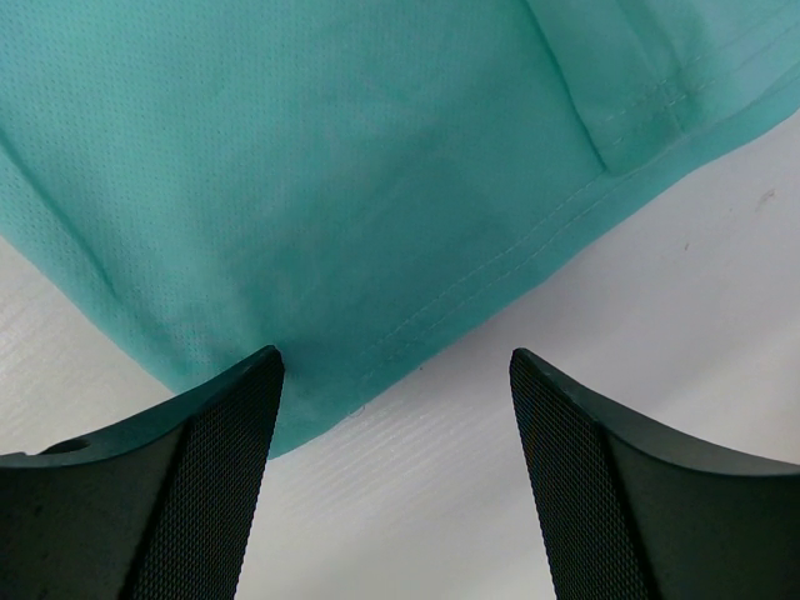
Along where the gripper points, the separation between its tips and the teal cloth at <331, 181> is 1 in.
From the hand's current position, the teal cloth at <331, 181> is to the left.
